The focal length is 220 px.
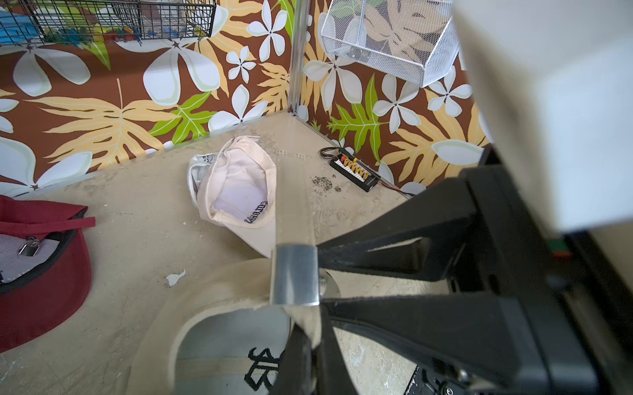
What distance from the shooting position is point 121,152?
554 mm

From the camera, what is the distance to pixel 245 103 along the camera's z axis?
0.738 meters

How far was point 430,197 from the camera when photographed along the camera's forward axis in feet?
0.310

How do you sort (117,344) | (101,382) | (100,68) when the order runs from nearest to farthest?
(101,382) < (117,344) < (100,68)

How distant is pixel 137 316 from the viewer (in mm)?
343

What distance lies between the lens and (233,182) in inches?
20.45

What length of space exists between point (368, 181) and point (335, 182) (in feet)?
0.300

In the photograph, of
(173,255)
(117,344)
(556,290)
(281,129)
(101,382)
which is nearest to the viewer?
(556,290)

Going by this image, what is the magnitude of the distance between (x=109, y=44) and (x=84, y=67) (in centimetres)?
6.2

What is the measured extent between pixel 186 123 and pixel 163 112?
6.7 cm

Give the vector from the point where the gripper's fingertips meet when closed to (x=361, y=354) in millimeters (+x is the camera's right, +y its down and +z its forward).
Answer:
(77, 195, 267)

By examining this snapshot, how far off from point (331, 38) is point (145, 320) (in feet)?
2.029

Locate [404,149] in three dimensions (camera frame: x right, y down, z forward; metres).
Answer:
(0.266, -0.123, 0.651)

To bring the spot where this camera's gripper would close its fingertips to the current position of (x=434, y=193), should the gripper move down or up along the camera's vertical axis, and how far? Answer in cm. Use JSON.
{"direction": "up", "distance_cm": 5.1}

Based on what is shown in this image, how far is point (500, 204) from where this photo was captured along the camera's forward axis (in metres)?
0.080

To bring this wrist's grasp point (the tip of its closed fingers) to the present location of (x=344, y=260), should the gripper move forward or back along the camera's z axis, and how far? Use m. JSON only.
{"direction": "forward", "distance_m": 0.022}

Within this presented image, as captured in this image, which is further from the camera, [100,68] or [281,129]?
[281,129]

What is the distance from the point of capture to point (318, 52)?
2.358 feet

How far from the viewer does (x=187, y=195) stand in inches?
19.94

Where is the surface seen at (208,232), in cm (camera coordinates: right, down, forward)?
(-21.8, 7.4, 45.5)

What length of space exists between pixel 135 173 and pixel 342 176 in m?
0.515

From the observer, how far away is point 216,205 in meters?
0.474

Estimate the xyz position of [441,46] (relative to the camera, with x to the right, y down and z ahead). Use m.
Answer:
(0.229, -0.248, 0.396)

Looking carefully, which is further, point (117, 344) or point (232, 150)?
point (232, 150)

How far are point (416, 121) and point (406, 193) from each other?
199mm

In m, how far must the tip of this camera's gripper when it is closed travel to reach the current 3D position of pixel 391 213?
0.055

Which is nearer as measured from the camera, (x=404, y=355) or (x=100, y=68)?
(x=404, y=355)
